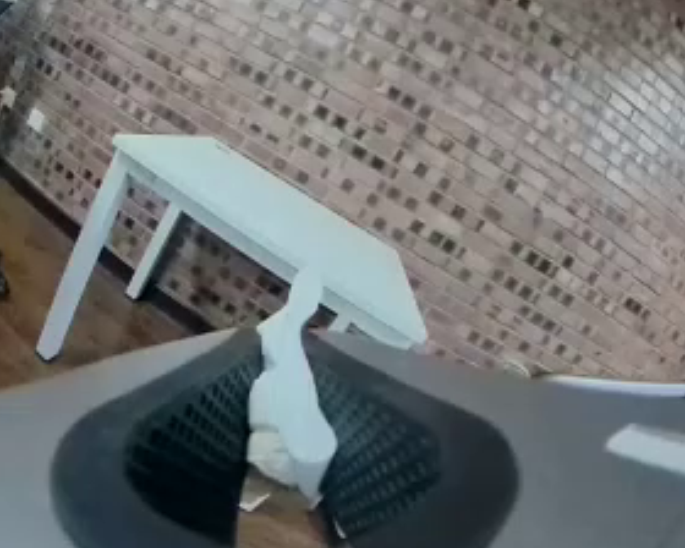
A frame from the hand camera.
1. How far is it from the point at <556, 40> over to the small white tissue at <289, 409> in inches? Roughly is fine.
61
2. What distance separates the point at <461, 324> from the point at <152, 3> in inches? Roughly is fine.
69
3. does the point at <152, 3> sit closer to the lens than the small white tissue at <289, 409> does
No
4. Distance of the point at <216, 128> from the lens in inches? Roughly is fine.
48
5. Calculate the distance from the point at <319, 201> to the point at <475, 18>. Measure in inches. Roughly is fine.
35
6. Need depth of the point at <475, 18> from the camera. Measure in inches. Roughly is fine.
43
7. What distance separates the point at <216, 128> from the point at <585, 282> in inches? Roughly is fine.
61
